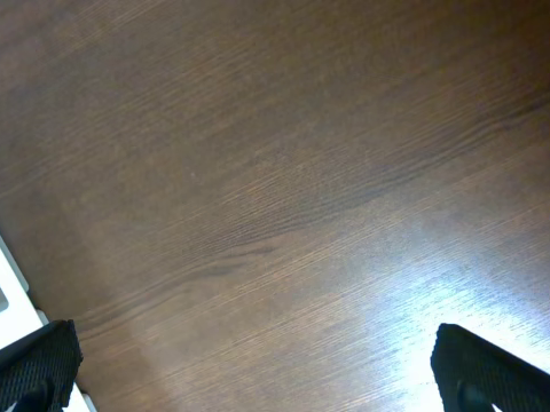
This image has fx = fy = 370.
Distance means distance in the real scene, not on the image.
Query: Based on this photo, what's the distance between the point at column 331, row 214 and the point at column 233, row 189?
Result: 104 millimeters
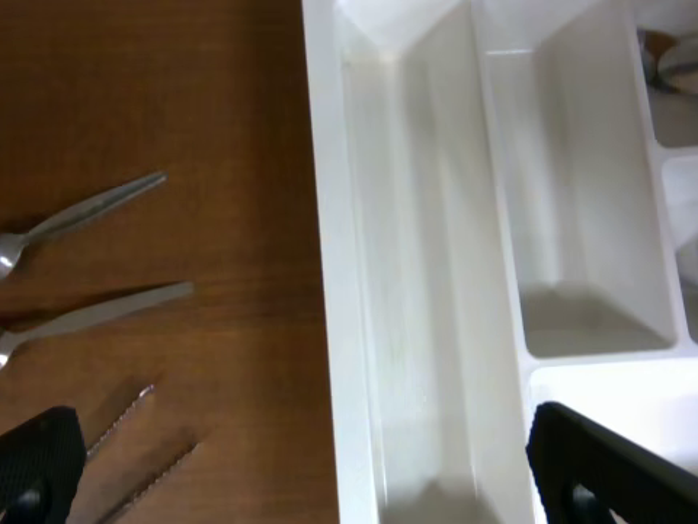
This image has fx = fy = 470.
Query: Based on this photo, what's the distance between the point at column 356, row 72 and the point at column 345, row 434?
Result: 214 millimeters
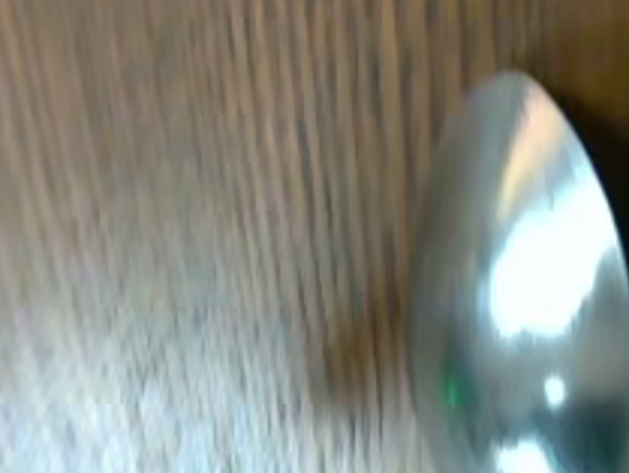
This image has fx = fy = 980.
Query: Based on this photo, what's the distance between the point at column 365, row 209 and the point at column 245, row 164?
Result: 13 millimeters
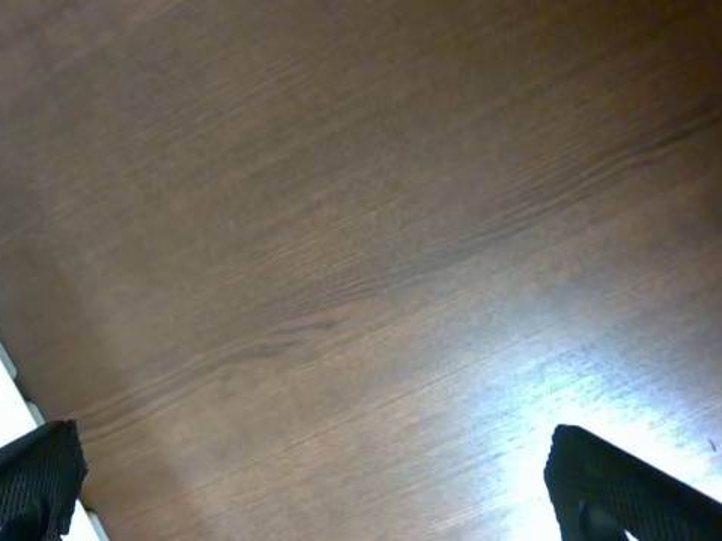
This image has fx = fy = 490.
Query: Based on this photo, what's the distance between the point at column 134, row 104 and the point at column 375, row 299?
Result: 241 millimeters
